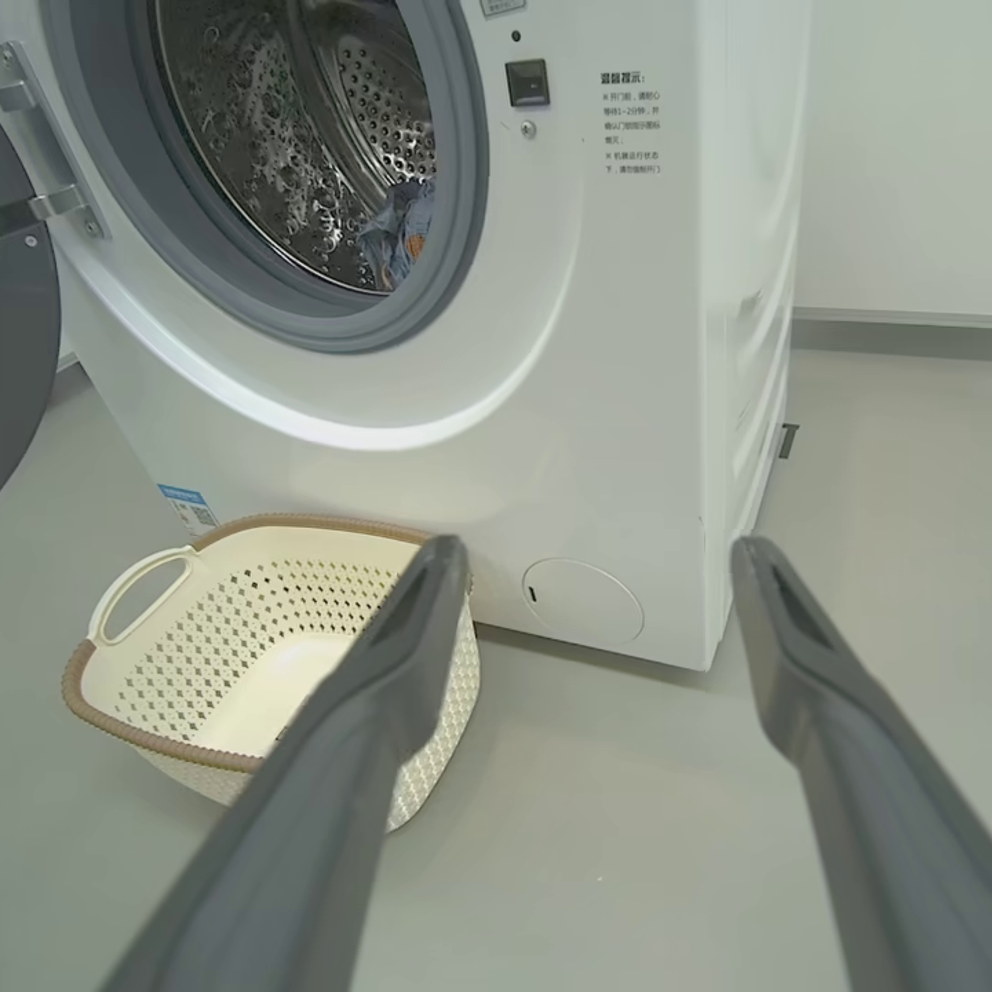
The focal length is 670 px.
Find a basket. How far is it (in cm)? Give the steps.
Position in the image: (196, 684)
Edges: (134, 747), (303, 515)
Apparent span = sqrt((303 - 134)**2 + (747 - 515)**2) = 287 px
Real span ~ 24.2 cm
Depth = focal length * real span / apparent span = 670 * 24.2 / 287 = 56.5 cm
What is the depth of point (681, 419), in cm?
43.2
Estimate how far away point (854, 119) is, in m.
0.821
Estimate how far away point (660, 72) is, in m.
0.317
